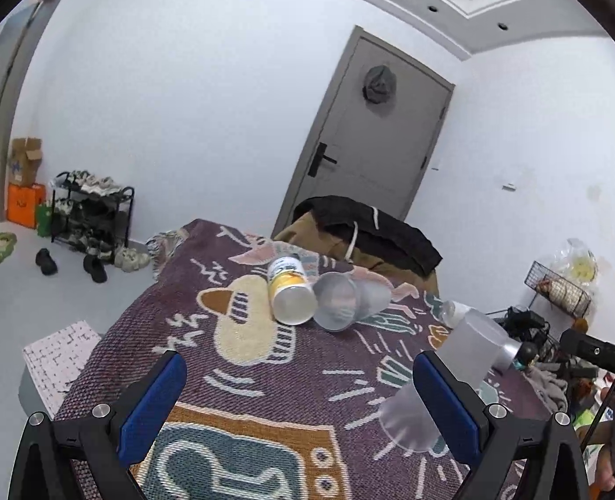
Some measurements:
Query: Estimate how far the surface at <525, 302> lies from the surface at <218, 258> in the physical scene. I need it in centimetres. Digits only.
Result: 115.6
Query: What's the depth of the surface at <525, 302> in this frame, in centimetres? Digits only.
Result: 85.0
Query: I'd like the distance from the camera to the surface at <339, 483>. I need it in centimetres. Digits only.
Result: 16.2
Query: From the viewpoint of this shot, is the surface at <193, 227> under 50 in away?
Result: Yes
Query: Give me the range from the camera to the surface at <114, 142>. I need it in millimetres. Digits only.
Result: 1428
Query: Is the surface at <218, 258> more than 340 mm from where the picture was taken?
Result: Yes
